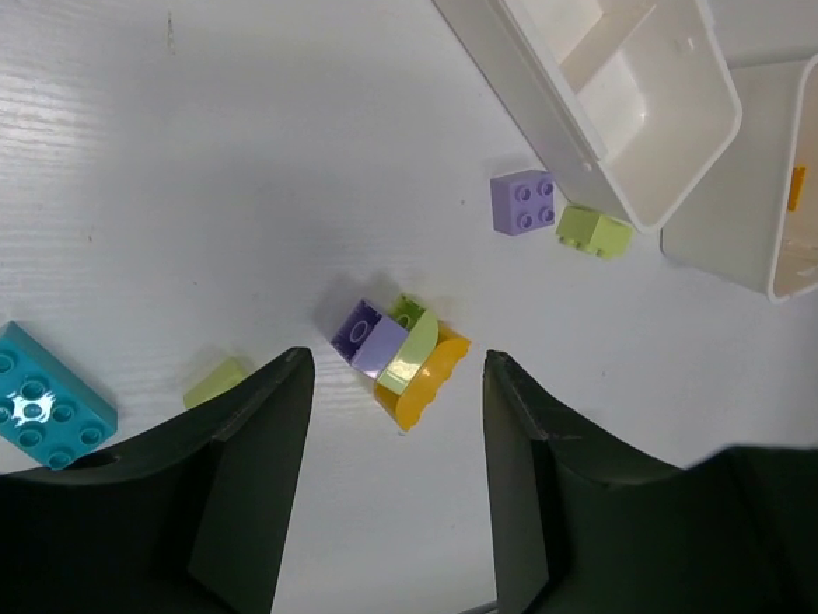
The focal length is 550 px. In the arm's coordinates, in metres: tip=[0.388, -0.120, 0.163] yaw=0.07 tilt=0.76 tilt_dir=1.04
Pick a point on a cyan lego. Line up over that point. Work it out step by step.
Cyan lego: pixel (20, 390)
Spot straight below the gripper: (260, 260)
Error right in the picture ≈ -0.105 m
Error up in the picture ≈ -0.042 m
Picture right, in the arm's axes = (cos(yaw), sin(yaw)) = (cos(0.07), sin(0.07)) = (0.998, 0.070)
Picture up, in the arm's axes = (-sin(yaw), cos(yaw)) = (-0.070, 0.998)
Move = error right × picture right + error up × picture up = -0.105 × (0.998, 0.070) + (-0.042) × (-0.070, 0.998) = (-0.102, -0.049) m
New position = tip + move = (0.388, -0.120) + (-0.102, -0.049) = (0.286, -0.169) m
Length of the move = √((-0.102)² + (-0.049)²) = 0.113 m
Already lined up (within 0.02 m)? 0.113 ≥ 0.02, so no
